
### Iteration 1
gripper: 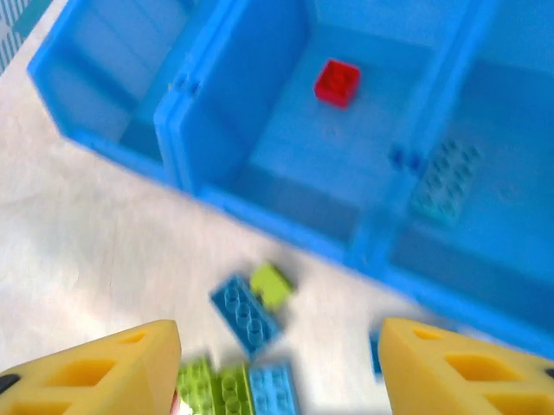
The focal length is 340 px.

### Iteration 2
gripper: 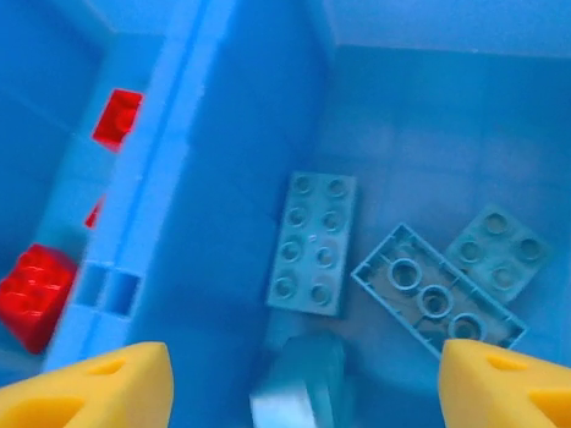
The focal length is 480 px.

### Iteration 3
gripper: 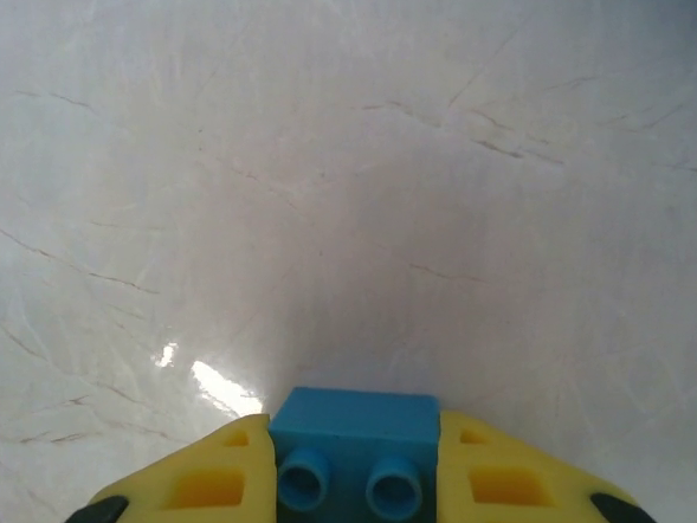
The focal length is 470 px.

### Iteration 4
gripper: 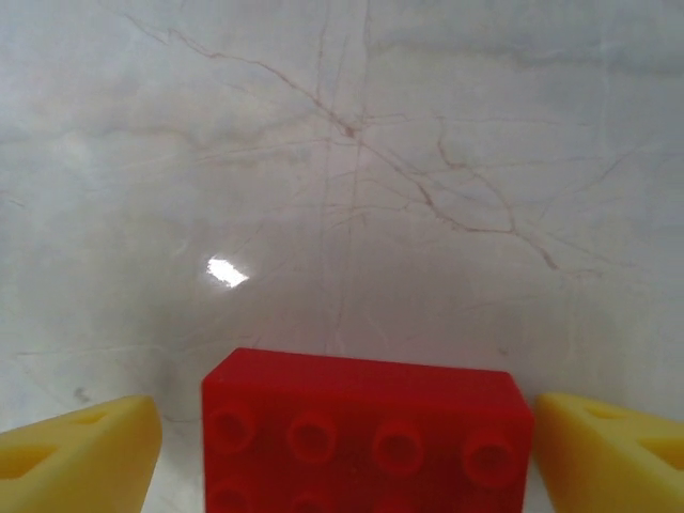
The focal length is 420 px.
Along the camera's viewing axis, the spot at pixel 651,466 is six centimetres out.
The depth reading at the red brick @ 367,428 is eight centimetres.
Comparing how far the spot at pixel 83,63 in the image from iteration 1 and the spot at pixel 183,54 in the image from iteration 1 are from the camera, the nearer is the spot at pixel 83,63 in the image from iteration 1.
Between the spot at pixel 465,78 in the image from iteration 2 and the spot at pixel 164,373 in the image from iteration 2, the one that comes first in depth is the spot at pixel 164,373 in the image from iteration 2.
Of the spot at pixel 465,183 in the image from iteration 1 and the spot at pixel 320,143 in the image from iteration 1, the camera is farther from the spot at pixel 320,143 in the image from iteration 1.
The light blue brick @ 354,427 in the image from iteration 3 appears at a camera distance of eight centimetres.
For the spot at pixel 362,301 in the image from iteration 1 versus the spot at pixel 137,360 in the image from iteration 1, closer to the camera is the spot at pixel 137,360 in the image from iteration 1.
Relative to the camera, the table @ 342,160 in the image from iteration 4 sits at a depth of nine centimetres.
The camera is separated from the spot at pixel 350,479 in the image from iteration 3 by eight centimetres.
